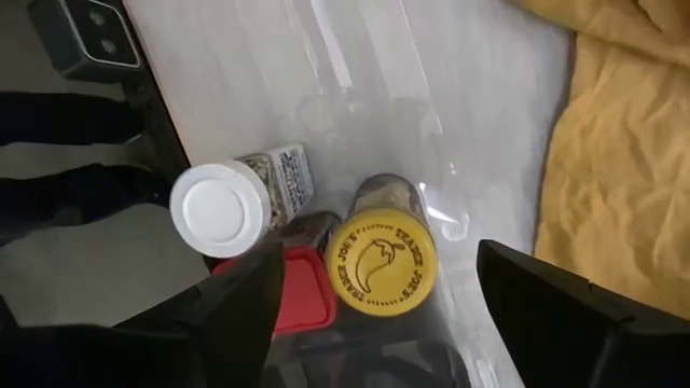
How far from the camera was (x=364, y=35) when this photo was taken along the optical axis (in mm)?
236

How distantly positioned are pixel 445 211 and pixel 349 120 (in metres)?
0.10

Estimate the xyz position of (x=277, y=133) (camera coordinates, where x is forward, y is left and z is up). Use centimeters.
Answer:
(25.8, 5.4, 4.6)

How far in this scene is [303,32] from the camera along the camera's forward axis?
24.0 cm

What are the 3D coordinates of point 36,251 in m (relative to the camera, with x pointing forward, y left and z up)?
(1.279, 1.164, -0.206)

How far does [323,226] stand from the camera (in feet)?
0.77

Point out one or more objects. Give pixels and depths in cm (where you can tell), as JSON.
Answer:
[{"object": "white-lidded jar", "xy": [220, 207], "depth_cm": 15.9}, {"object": "yellow-lidded jar", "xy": [380, 259], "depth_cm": 15.5}, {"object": "red-lidded jar", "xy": [288, 291]}]

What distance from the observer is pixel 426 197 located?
0.837 feet

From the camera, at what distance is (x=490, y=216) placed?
25.3cm

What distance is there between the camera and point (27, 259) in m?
1.29

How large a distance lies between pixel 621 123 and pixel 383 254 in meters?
0.19

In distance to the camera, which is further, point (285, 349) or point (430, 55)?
point (430, 55)

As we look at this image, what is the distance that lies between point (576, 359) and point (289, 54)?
0.24 metres

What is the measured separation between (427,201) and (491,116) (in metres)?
0.07

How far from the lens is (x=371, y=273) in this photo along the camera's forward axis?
0.513 ft

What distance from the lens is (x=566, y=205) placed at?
0.781ft

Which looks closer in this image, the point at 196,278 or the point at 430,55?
the point at 430,55

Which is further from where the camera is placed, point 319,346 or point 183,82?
point 183,82
